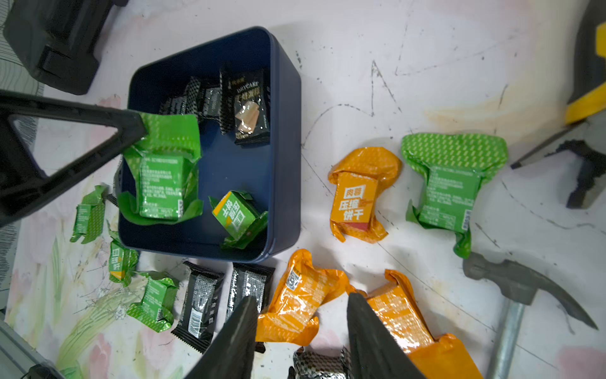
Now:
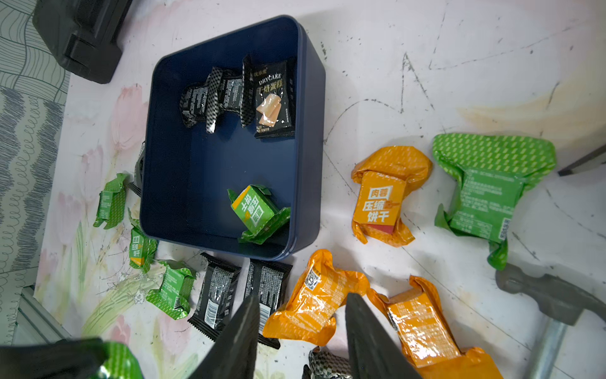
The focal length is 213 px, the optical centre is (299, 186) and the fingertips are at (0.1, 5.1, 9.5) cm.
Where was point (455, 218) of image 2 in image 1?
[423, 212]
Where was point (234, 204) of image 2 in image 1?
[215, 210]
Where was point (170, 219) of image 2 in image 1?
[151, 229]
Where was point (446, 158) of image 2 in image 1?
[413, 156]
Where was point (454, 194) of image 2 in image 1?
[422, 190]
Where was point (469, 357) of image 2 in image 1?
[442, 343]
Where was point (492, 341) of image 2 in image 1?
[463, 326]
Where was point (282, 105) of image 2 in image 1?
[260, 112]
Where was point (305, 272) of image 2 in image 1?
[286, 273]
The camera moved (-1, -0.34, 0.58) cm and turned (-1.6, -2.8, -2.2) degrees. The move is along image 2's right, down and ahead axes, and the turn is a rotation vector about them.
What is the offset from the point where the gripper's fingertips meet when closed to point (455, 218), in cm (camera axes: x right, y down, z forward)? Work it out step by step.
In image 1: (423, 212)
Lens distortion: small
Corrected for the turn = (423, 212) rotated by (1.6, 2.8, 2.2) degrees = (436, 212)
Parallax in x = 436 - 455 = -19 px
Pixels from centre = 436 - 299 = 137 px
Depth = (focal length × move right - pixels from centre × move ahead) / parallax = (213 × (-1) - 137 × 0.58) / (-19) = (-213 - 79.46) / (-19) = -292.46 / (-19) = 15.4 cm
Right of the camera ≈ 11.3 cm
Down from the camera ≈ 2.1 cm
Offset = (right, down, depth) - fingertips = (11.3, 2.1, 15.4) - (0.1, 5.1, 9.5) = (11.2, -3.0, 5.9) cm
Would closing now pinch that exact spot? no
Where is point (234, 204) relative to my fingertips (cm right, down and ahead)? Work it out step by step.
In image 1: (215, 210)
Lens distortion: small
Corrected for the turn = (215, 210) rotated by (1.6, 2.8, 2.2) degrees = (226, 201)
Parallax in x = 226 - 234 = -8 px, too small to triangulate
Estimated depth ≈ 22.0 cm
Right of the camera ≈ -6.8 cm
Down from the camera ≈ 1.7 cm
Offset = (right, down, depth) - fingertips = (-6.8, 1.7, 22.0) - (0.1, 5.1, 9.5) = (-6.9, -3.4, 12.5) cm
Would closing now pinch that exact spot? no
